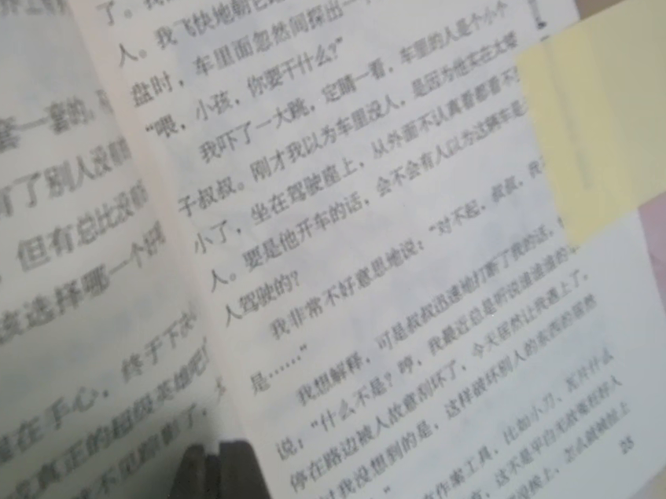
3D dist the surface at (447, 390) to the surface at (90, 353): 0.086 m
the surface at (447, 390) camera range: 0.140 m
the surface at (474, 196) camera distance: 0.137 m
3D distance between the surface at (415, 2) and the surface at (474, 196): 0.045 m
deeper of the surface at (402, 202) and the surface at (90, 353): The surface at (402, 202)
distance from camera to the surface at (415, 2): 0.122 m
